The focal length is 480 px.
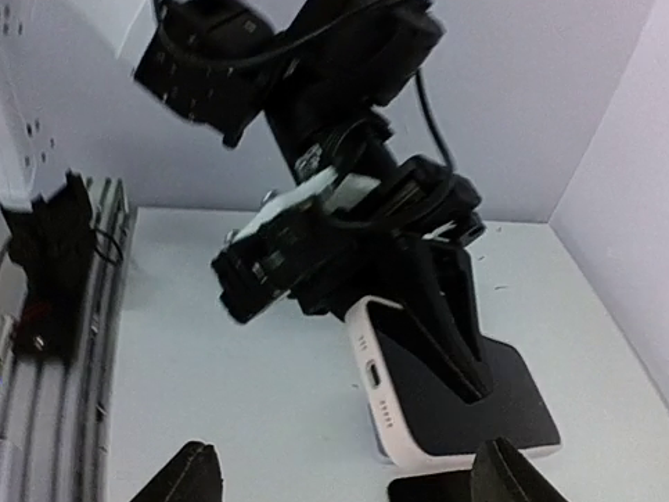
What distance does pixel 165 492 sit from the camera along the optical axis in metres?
0.075

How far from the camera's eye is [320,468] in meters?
0.425

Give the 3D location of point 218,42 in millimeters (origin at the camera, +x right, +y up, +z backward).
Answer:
(-63, 111, -234)

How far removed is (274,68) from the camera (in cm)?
23.9

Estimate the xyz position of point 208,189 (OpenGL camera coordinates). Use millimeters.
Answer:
(-181, 87, -665)

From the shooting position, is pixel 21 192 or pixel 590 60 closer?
pixel 21 192

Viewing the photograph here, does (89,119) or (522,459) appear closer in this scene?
(522,459)

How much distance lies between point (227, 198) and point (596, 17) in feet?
2.021

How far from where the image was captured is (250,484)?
39.9cm

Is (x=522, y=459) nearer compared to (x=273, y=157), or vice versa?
(x=522, y=459)

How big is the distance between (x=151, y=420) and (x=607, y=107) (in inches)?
31.62

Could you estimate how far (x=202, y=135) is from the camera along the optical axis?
0.605 metres

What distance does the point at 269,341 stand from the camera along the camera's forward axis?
1.719 feet

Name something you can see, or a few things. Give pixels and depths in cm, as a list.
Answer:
- cased phone (436, 376): 18.8 cm

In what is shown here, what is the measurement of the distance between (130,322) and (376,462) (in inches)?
11.90

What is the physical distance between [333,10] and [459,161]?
0.533m

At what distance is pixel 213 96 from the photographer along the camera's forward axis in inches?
9.93

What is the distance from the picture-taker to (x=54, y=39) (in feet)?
1.539
